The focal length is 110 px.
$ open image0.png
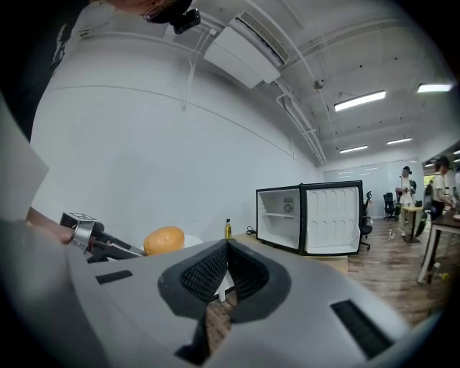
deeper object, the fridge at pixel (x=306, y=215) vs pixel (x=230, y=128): pixel (x=230, y=128)
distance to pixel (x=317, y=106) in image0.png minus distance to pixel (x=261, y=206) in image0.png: 123.4 centimetres
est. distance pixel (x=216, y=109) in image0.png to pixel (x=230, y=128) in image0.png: 28.0 centimetres
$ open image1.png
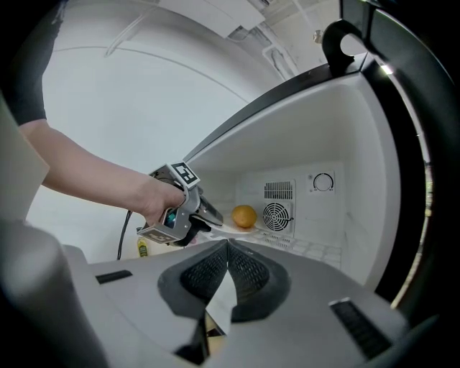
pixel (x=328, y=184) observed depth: 18.5 centimetres
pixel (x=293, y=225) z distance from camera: 24.2 centimetres
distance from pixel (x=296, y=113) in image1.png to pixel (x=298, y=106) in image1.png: 0.8 centimetres
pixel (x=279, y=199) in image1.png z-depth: 28.1 centimetres
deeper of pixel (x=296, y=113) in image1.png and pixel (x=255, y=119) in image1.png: pixel (x=255, y=119) in image1.png
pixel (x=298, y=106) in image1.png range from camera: 7.3 centimetres
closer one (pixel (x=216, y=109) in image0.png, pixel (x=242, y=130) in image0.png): pixel (x=216, y=109) in image0.png
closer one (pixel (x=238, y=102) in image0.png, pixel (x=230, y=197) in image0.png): pixel (x=230, y=197) in image0.png
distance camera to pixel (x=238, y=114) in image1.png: 12.0 centimetres
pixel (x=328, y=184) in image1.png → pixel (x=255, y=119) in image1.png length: 21.3 centimetres
